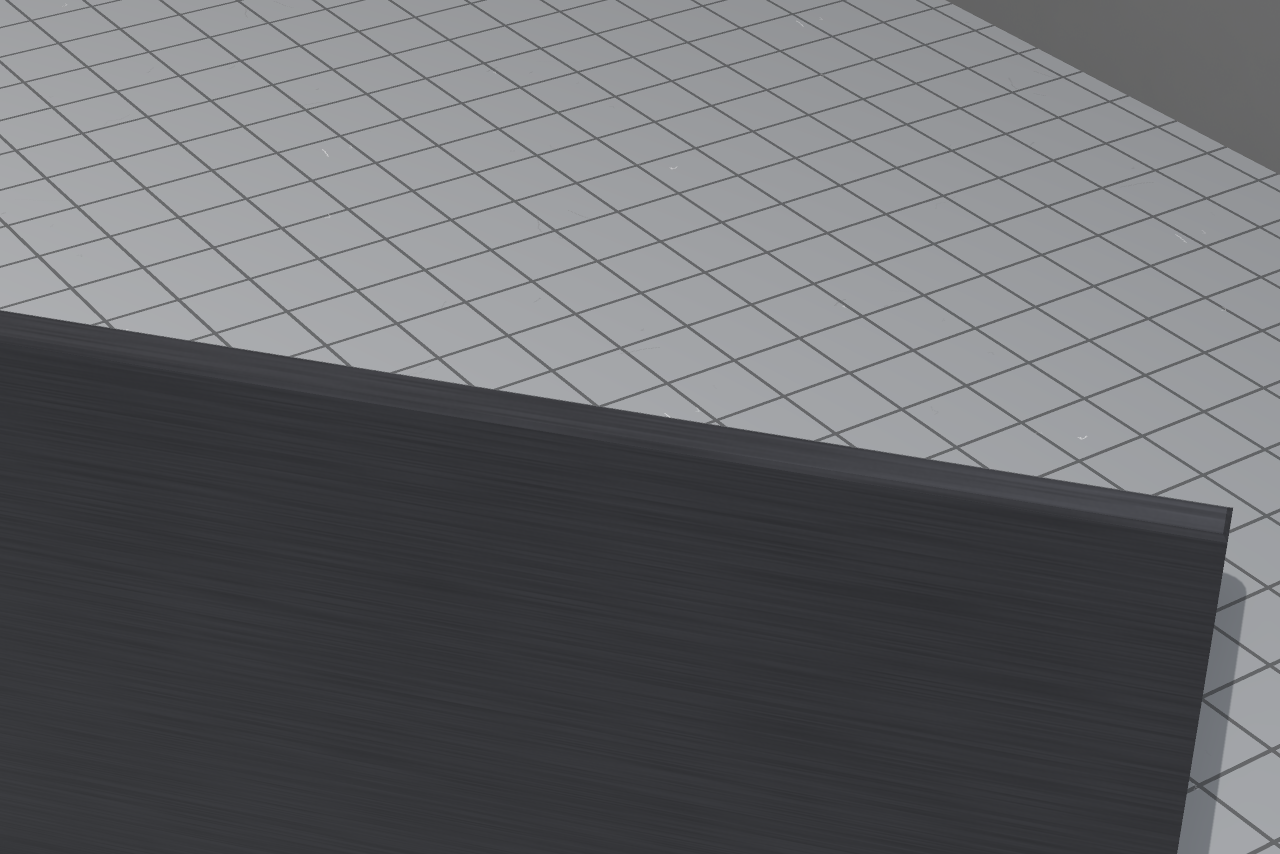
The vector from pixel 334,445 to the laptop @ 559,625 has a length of 0.06 metres.
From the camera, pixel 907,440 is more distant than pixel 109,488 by 0.34 metres.
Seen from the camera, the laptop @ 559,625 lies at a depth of 0.54 metres.
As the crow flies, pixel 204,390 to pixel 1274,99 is 0.73 metres.
